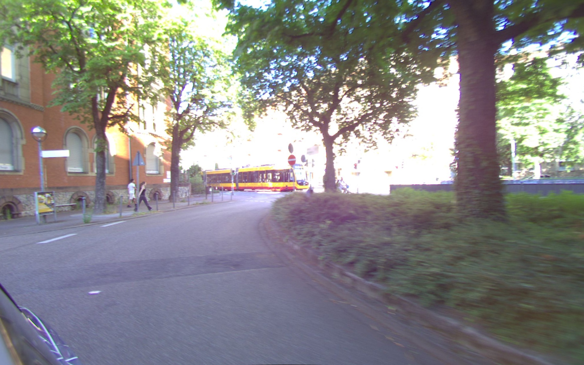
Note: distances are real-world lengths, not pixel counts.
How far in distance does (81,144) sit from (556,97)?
73.6 ft

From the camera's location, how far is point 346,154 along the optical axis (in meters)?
14.7

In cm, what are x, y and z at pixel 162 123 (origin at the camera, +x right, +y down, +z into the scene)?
(-1030, -461, 2507)

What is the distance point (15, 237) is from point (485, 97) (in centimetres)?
1344

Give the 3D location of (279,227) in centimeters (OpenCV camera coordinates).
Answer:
(-22, 125, 841)

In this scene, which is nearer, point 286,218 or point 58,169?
point 286,218

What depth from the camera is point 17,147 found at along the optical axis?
46.0ft

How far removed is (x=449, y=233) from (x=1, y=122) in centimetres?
1791

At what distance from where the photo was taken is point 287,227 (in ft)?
27.2

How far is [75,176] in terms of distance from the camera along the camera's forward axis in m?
17.6

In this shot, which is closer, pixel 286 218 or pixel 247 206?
pixel 286 218

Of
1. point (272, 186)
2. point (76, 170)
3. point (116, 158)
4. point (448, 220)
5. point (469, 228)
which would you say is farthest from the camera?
point (272, 186)

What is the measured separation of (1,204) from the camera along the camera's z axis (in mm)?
13008

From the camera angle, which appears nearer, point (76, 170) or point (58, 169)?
point (58, 169)

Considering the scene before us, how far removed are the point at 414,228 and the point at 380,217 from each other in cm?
101

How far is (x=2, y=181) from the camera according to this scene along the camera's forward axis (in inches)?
519

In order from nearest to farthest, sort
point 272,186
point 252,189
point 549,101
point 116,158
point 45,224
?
point 549,101, point 45,224, point 116,158, point 272,186, point 252,189

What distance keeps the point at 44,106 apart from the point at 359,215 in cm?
1754

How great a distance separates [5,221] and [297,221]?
14057mm

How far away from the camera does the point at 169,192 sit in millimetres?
25376

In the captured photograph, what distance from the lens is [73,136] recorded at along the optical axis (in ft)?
58.5

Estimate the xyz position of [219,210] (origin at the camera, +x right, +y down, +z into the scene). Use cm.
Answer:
(-377, 159, 1679)

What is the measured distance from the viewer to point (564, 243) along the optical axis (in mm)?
3420
